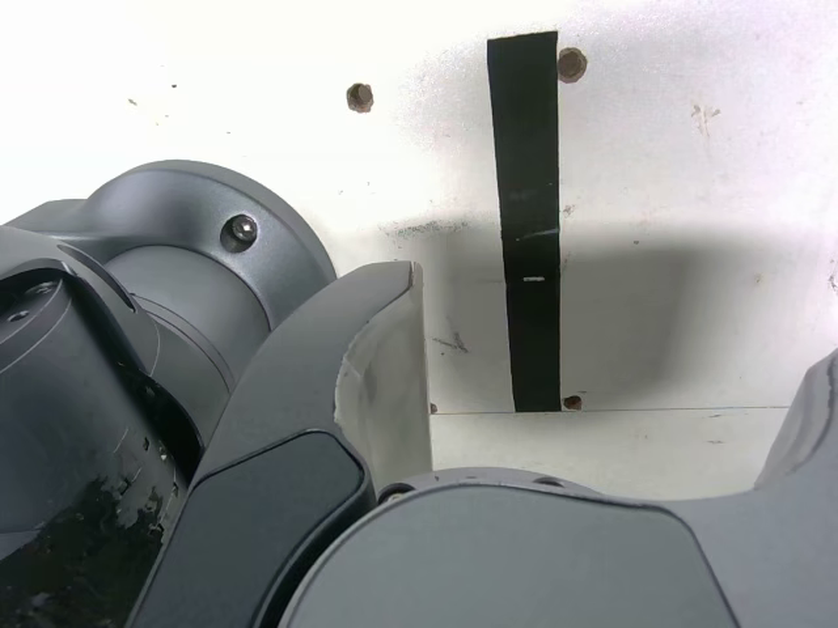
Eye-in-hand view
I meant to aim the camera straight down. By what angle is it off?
35°
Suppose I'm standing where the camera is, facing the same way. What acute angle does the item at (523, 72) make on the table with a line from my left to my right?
81°
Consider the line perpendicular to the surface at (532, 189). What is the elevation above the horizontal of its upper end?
90°
